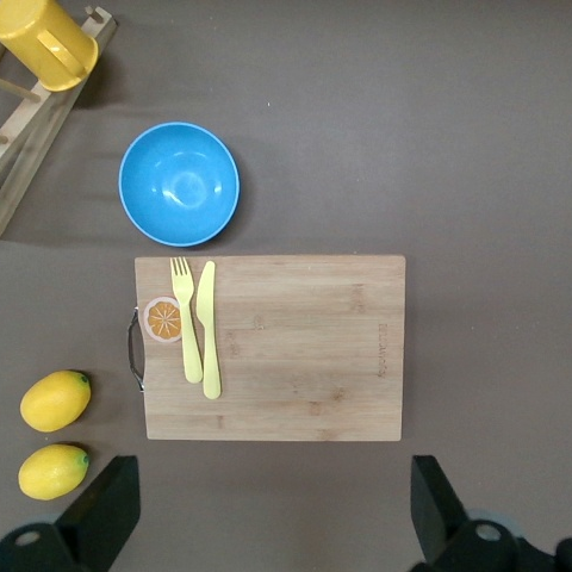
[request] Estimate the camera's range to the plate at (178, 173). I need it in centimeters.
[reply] 53.9 cm
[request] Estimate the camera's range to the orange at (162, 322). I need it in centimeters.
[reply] 56.5 cm
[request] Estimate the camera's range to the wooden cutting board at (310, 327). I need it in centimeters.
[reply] 56.3 cm
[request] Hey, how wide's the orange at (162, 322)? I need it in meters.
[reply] 0.047 m
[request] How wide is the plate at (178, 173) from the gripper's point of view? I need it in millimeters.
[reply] 132 mm
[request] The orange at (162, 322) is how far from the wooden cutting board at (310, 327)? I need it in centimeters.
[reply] 18.1 cm
